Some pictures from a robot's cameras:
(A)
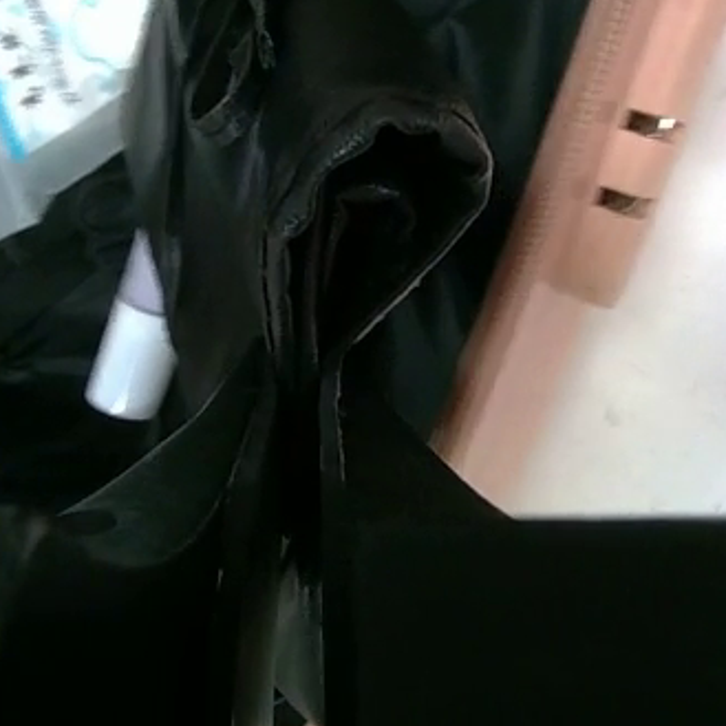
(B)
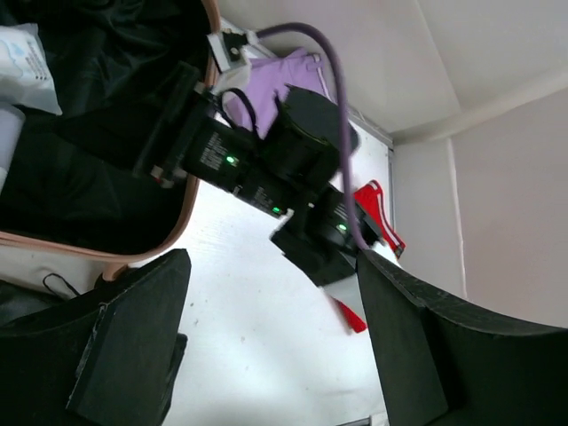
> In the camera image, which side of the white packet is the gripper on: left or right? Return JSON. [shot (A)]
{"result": "right"}
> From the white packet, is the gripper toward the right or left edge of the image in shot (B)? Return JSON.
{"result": "right"}
